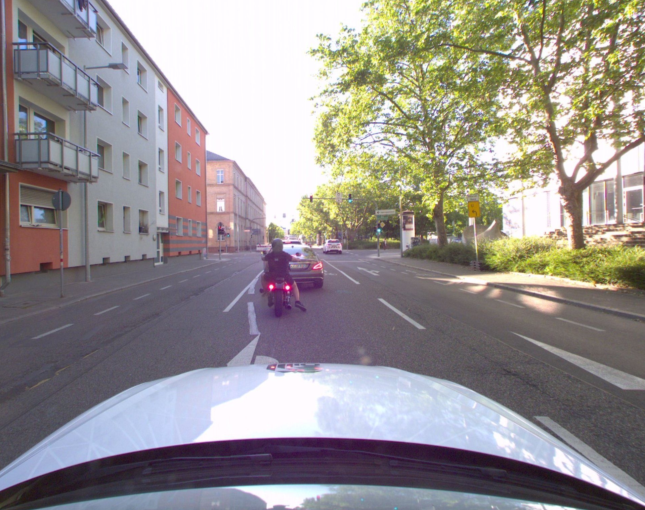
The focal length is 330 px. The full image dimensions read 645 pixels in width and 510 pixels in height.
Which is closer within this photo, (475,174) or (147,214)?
(147,214)

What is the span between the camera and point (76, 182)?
37.2 ft

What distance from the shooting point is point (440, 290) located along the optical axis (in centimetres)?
1038

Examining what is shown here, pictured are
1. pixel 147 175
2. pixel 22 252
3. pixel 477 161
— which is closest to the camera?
pixel 22 252

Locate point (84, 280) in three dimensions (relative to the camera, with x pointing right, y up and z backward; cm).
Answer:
(-982, -105, -1248)

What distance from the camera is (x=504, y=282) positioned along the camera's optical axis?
38.5ft

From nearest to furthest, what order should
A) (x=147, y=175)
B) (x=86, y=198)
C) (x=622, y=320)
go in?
(x=622, y=320), (x=86, y=198), (x=147, y=175)

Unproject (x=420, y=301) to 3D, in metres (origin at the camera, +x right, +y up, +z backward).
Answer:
(2.42, -1.13, -8.58)

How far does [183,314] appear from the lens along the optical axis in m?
6.94

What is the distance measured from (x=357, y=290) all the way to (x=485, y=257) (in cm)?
846

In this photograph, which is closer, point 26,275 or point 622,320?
point 622,320

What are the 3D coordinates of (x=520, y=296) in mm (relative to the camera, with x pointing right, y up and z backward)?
(5338, -1097, -9620)

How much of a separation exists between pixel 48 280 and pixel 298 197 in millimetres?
65849

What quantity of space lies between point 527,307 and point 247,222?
182ft

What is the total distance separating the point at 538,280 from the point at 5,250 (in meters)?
16.6

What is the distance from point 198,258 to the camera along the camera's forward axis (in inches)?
1114

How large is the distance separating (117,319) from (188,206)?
67.1 ft

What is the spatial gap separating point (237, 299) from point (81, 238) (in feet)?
27.3

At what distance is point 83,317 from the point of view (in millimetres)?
6741

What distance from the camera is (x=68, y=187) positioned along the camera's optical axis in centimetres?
1130

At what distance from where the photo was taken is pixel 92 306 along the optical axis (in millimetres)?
8078

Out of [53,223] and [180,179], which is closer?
[53,223]

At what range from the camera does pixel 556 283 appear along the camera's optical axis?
11.0 m
